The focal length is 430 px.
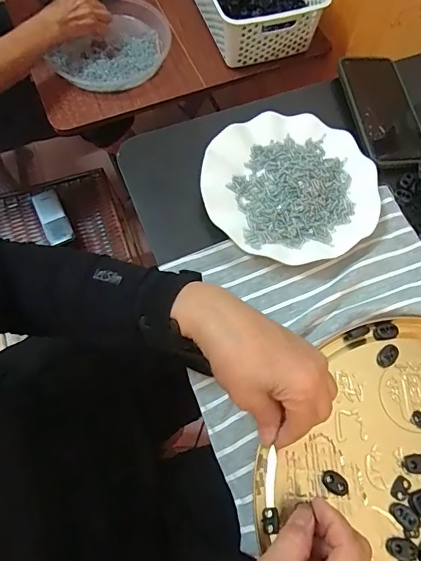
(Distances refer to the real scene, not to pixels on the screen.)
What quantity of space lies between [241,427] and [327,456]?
0.250 ft

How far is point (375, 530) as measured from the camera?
1.143 ft

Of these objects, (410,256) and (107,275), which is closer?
(107,275)

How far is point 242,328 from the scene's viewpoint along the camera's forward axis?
0.31 m

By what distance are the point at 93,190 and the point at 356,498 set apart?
825mm

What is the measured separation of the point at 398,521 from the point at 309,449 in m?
0.09

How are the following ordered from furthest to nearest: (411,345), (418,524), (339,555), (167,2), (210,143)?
(167,2)
(210,143)
(411,345)
(418,524)
(339,555)

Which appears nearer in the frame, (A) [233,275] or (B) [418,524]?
(B) [418,524]

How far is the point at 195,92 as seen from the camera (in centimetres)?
81.9

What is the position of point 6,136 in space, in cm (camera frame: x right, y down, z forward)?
(-45.2, -32.4, 97.3)

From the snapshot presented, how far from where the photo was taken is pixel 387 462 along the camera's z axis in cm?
36.8

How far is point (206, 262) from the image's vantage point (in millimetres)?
435

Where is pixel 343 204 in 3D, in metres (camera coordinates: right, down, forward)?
(0.141, -0.081, 0.445)

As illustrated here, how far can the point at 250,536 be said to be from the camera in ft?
1.16

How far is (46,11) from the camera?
745 millimetres

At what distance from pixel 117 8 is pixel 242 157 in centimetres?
59.9

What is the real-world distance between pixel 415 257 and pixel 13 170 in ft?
4.42

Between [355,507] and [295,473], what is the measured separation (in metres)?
0.05

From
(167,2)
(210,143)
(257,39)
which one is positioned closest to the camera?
(210,143)

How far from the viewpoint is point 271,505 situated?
35.7 cm

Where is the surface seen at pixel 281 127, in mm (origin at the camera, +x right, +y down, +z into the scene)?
(82, -174, 479)

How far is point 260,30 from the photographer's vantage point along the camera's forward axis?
74.2cm

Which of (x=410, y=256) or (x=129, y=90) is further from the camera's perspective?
(x=129, y=90)
